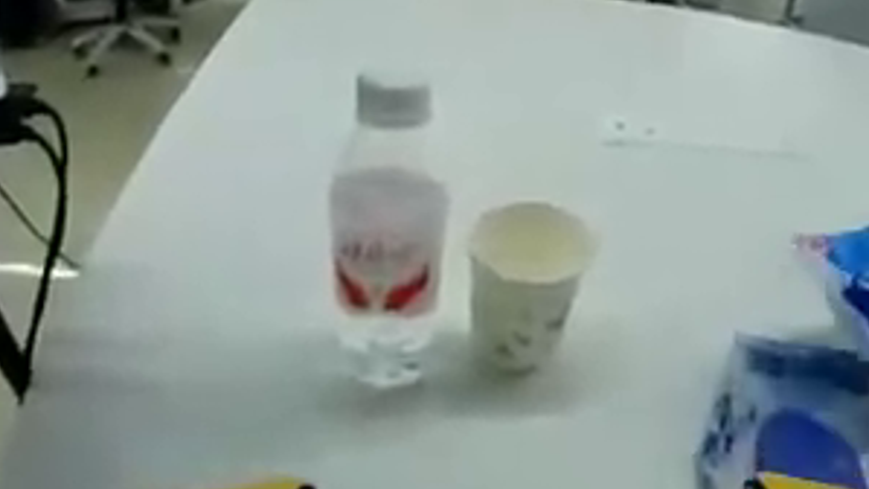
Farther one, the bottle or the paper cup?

The paper cup.

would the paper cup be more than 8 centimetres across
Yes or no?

No.

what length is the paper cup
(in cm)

9.8 centimetres.

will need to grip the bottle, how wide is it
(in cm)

5.1 centimetres.

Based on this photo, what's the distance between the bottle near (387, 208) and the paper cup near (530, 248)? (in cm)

9.1 centimetres.

